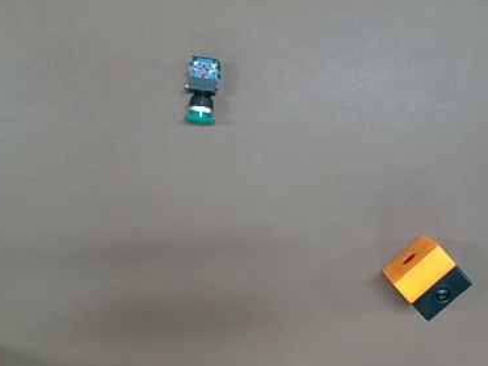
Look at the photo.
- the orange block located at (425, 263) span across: 7.2 cm
